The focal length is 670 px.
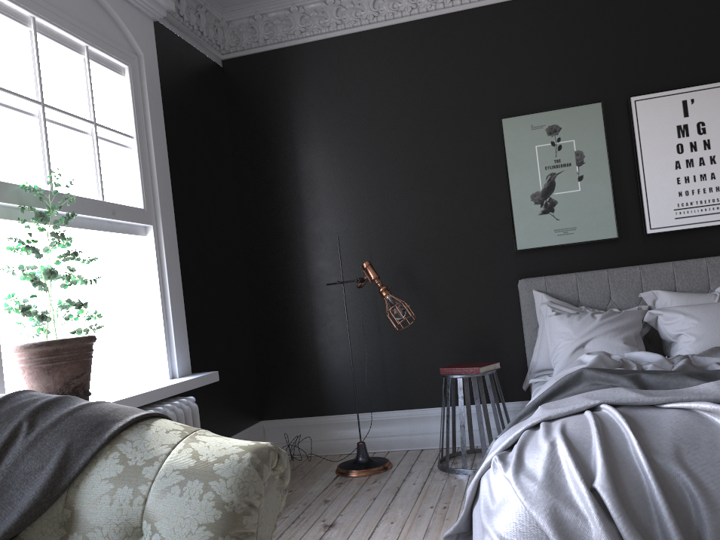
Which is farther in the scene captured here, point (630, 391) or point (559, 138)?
point (559, 138)

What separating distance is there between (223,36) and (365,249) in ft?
7.37

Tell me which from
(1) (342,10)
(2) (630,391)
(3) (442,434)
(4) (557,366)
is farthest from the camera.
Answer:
(1) (342,10)

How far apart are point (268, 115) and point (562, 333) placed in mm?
3095

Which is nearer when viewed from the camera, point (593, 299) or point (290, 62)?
point (593, 299)

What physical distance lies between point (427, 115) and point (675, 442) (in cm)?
360

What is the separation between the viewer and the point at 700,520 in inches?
94.1

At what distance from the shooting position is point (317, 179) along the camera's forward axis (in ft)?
18.9

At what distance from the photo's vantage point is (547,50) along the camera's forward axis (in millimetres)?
5316

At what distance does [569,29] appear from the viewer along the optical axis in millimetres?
5277

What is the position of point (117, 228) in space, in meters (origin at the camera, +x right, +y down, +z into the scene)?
(-1.44, -0.24, 4.00)

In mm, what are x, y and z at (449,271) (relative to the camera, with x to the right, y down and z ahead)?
(735, 10, 5467)

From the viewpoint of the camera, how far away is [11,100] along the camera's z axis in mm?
3248

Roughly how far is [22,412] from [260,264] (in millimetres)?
4157

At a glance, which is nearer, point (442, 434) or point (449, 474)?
point (449, 474)

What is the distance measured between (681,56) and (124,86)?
4.03 meters

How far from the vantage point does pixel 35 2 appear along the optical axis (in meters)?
3.47

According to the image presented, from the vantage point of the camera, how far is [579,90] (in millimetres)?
5250

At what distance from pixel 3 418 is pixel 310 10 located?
4.82 meters

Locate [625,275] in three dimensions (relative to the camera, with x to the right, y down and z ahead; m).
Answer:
(1.99, 0.04, 5.00)

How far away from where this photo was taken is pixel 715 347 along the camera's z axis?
3984mm

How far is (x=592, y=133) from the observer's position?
17.0 ft

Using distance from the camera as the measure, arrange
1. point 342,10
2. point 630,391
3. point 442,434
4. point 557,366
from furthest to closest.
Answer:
point 342,10 > point 442,434 > point 557,366 > point 630,391
